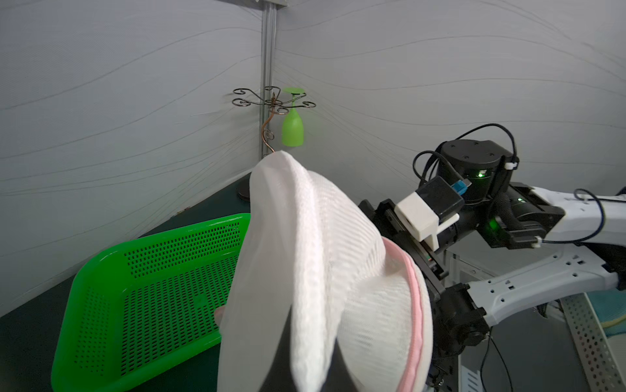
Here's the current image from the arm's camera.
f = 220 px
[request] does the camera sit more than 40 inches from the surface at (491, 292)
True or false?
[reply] False
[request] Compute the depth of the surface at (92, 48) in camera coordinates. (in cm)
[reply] Looks like 39.9 centimeters.
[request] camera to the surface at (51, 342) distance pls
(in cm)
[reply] 38.9 centimeters or so.
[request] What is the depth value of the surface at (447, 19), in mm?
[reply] The depth is 518 millimeters.
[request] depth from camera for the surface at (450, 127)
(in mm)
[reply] Estimated at 594 millimeters.
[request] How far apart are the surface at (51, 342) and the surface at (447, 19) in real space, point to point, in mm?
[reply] It comes to 1015 millimeters.
